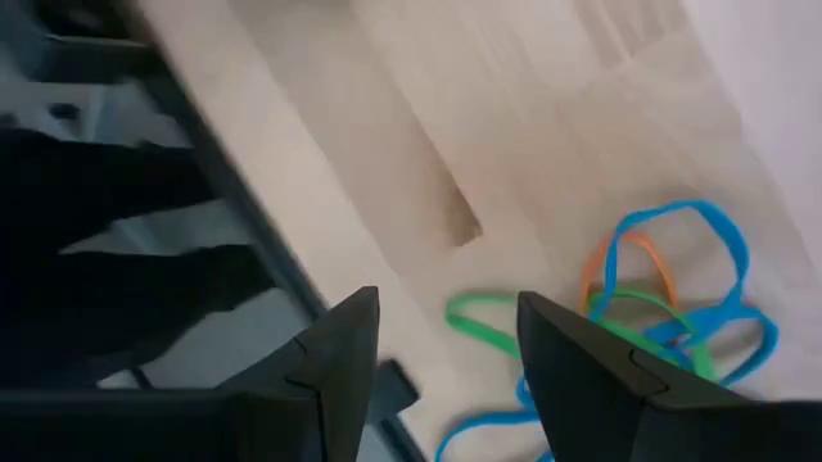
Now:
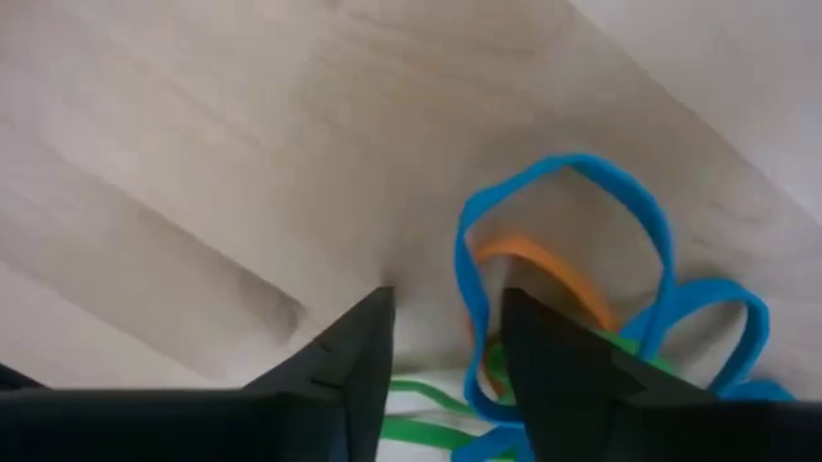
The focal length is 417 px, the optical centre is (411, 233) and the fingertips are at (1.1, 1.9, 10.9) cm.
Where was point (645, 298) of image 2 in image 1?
[710, 302]
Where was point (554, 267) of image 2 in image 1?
[660, 265]
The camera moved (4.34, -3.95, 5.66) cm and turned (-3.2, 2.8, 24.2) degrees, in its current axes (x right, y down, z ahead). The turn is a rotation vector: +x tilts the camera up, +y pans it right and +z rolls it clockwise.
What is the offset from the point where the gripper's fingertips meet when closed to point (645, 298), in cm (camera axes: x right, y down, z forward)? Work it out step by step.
Match in image 1: (710, 302)
Lens distortion: small
With the camera's turn undone = (710, 302) rotated by (3.2, -2.8, -24.2) degrees = (678, 157)
Disparity in y = 157 − 298 = -141 px
Pixels from centre = 157 − 233 = -76 px
Depth = (focal length × move down − pixels from centre × move ahead) ÷ disparity = (417 × (-3.95) − (-76) × 5.66) ÷ (-141) = (-1647.15 − (-430.16)) ÷ (-141) = -1216.99 ÷ (-141) = 8.6 cm
Right of the camera = (x − centre x) × depth ÷ focal length = (645 − 411) × 8.6 ÷ 417 = 4.8 cm
Down from the camera = (y − centre y) × depth ÷ focal length = (298 − 233) × 8.6 ÷ 417 = 1.3 cm
From the fingertips = (right, down, depth) − fingertips = (4.8, 1.3, 8.6) − (1.1, 1.9, 10.9) = (3.7, -0.6, -2.3) cm
Would closing now pinch that exact spot? maybe
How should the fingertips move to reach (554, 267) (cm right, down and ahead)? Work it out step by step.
Match in image 1: (660, 265)
Lens distortion: small
With the camera's turn undone = (660, 265) rotated by (3.2, -2.8, -24.2) degrees = (621, 144)
Disparity in y = 144 − 267 = -123 px
Pixels from centre = 144 − 233 = -89 px
Depth = (focal length × move down − pixels from centre × move ahead) ÷ disparity = (417 × (-3.95) − (-89) × 5.66) ÷ (-123) = (-1647.15 − (-503.74)) ÷ (-123) = -1143.41 ÷ (-123) = 9.3 cm
Right of the camera = (x − centre x) × depth ÷ focal length = (554 − 411) × 9.3 ÷ 417 = 3.2 cm
Down from the camera = (y − centre y) × depth ÷ focal length = (267 − 233) × 9.3 ÷ 417 = 0.8 cm
From the fingertips = (right, down, depth) − fingertips = (3.2, 0.8, 9.3) − (1.1, 1.9, 10.9) = (2.1, -1.1, -1.6) cm
Would closing now pinch that exact spot? maybe
